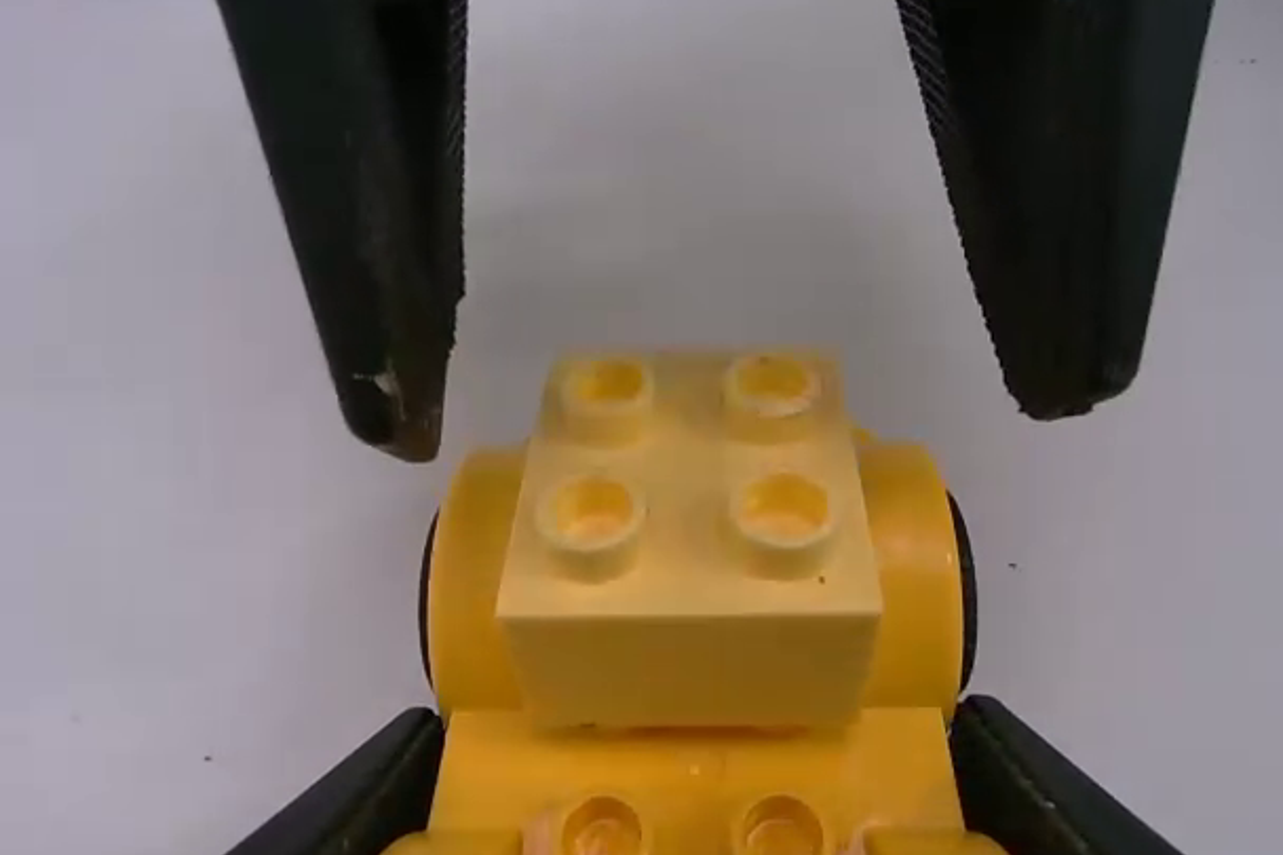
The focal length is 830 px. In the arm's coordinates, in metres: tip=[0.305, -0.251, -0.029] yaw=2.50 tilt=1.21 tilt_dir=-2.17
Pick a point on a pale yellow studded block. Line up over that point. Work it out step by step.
Pale yellow studded block: at (691, 583)
Where the gripper would land: (697, 752)
Error right in the picture ≈ 0.002 m
Error up in the picture ≈ 0.002 m
Picture right, in the arm's axes = (cos(yaw), sin(yaw)) = (cos(2.50), sin(2.50)) = (-0.801, 0.598)
Picture up, in the arm's axes = (-sin(yaw), cos(yaw)) = (-0.598, -0.801)
Move = error right · picture right + error up · picture up = 0.002 · (-0.801, 0.598) + 0.002 · (-0.598, -0.801) = (-0.003, 0.000) m
New position = tip + move = (0.305, -0.251) + (-0.003, 0.000) = (0.302, -0.251) m
Distance to move = √((-0.003)² + 0.000²) = 0.003 m
Lined up already (within 0.02 m)? 0.003 < 0.02, so yes
